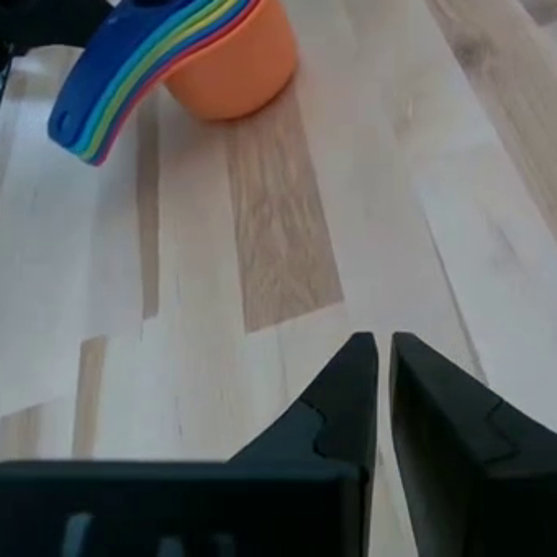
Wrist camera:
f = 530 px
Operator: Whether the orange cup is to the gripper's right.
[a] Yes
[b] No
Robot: [b] No
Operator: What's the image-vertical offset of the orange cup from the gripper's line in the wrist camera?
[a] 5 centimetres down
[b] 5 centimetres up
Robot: [b] 5 centimetres up
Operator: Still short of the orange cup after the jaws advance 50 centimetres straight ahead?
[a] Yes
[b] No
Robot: [b] No
